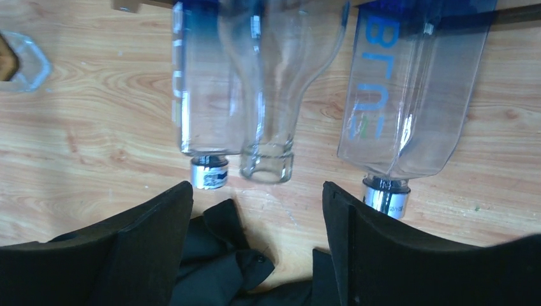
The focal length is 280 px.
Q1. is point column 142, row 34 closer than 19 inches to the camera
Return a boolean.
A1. True

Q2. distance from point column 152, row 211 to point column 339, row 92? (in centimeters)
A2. Around 22 centimeters.

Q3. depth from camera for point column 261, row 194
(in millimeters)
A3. Around 321 millimeters.

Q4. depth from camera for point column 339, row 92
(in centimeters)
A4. Around 27 centimeters.

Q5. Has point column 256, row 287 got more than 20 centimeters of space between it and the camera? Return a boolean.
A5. True

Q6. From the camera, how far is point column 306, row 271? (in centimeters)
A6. Around 32 centimeters.

